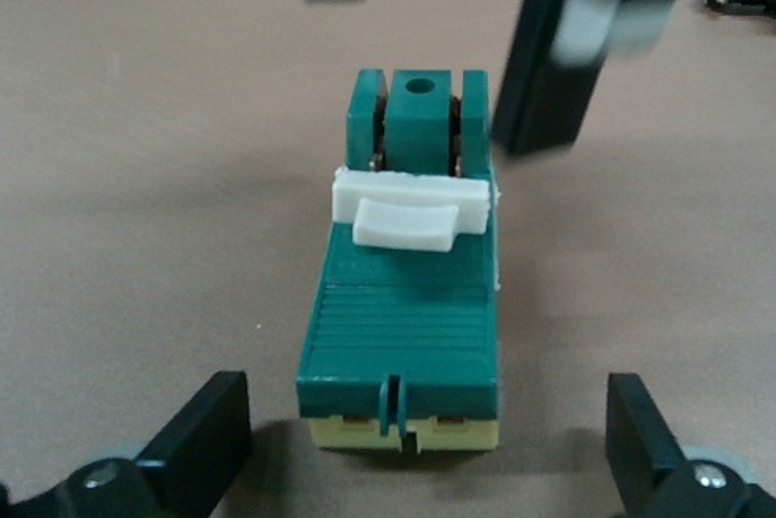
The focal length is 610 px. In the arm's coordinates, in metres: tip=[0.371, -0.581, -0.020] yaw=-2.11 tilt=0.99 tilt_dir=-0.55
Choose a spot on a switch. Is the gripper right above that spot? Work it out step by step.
Switch: at (403, 307)
Where the gripper would land: (429, 410)
Error right in the picture ≈ -0.004 m
Error up in the picture ≈ 0.001 m
Picture right, in the arm's axes = (cos(yaw), sin(yaw)) = (cos(-2.11), sin(-2.11)) = (-0.513, -0.858)
Picture up, in the arm's axes = (-sin(yaw), cos(yaw)) = (0.858, -0.513)
Move = error right × picture right + error up × picture up = -0.004 × (-0.513, -0.858) + 0.001 × (0.858, -0.513) = (0.003, 0.003) m
Goal = tip + move = (0.371, -0.581) + (0.003, 0.003) = (0.374, -0.578) m
Length of the move = √(0.003² + 0.003²) = 0.004 m
Lined up (within 0.02 m)? 0.004 < 0.02, so yes
